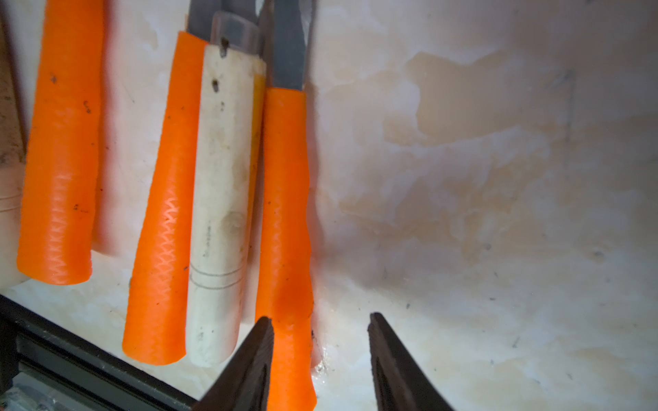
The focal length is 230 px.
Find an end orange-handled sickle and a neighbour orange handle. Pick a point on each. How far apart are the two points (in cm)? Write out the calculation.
End orange-handled sickle: pixel (284, 301), depth: about 10.2 cm
Neighbour orange handle: pixel (154, 334), depth: about 11.1 cm
Difference in the image plane: about 6.7 cm
Depth difference = 11.1 - 10.2 = 0.9 cm
Straight-line distance = sqrt(difference in the image plane^2 + depth difference^2) = sqrt(6.7^2 + 0.9^2) = 6.8 cm
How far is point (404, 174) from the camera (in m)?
0.093
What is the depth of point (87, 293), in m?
0.144
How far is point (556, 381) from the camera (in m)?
0.107
